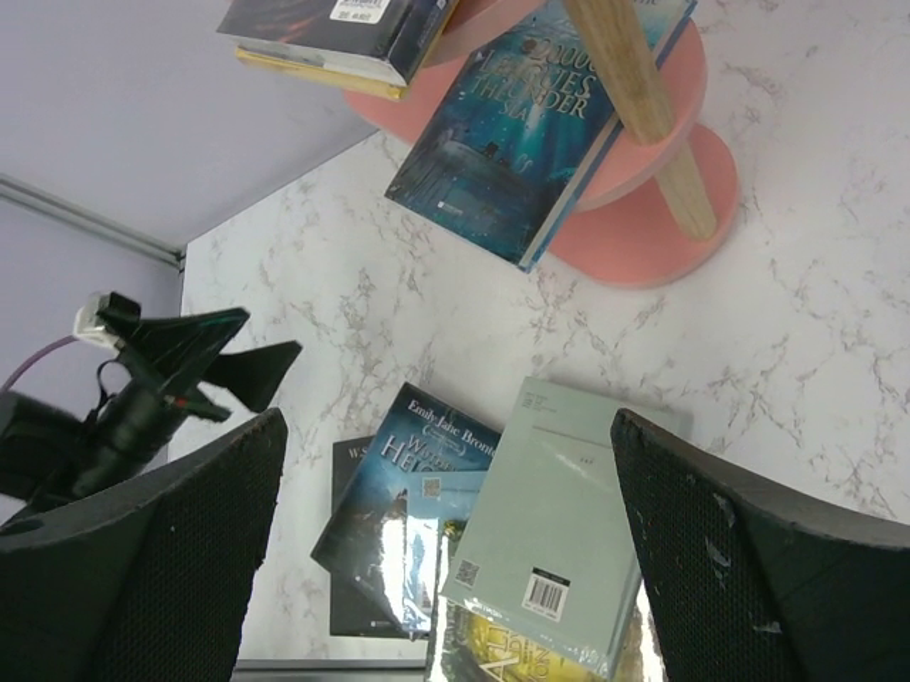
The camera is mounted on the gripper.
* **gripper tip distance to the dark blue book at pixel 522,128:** 12.0 inches
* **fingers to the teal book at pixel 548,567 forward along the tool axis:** 2.9 inches
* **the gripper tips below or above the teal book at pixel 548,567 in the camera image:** above
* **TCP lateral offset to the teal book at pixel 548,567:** right: 3.2 inches
